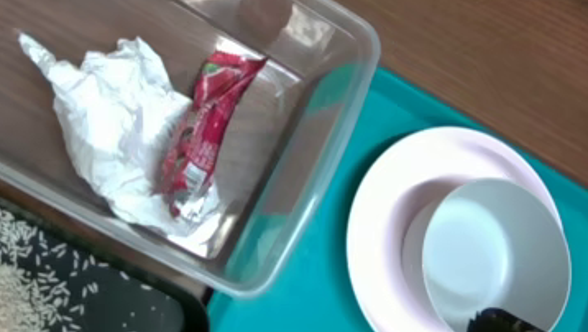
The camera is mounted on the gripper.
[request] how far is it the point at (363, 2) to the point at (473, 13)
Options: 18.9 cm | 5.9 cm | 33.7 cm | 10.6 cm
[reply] 10.6 cm
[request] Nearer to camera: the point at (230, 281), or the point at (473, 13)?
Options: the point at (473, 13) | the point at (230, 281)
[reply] the point at (230, 281)
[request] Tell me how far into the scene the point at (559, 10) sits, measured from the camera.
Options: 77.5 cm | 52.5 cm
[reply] 52.5 cm
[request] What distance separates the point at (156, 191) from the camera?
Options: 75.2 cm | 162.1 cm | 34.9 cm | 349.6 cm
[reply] 34.9 cm
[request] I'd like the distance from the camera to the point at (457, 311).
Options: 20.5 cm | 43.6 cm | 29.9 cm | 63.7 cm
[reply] 43.6 cm
